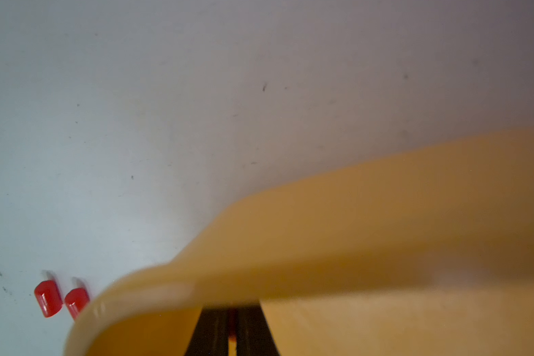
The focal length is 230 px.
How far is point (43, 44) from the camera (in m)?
0.114
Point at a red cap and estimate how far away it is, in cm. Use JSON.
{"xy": [48, 297], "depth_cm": 16.4}
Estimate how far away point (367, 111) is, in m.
0.076
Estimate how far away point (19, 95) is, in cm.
12.8
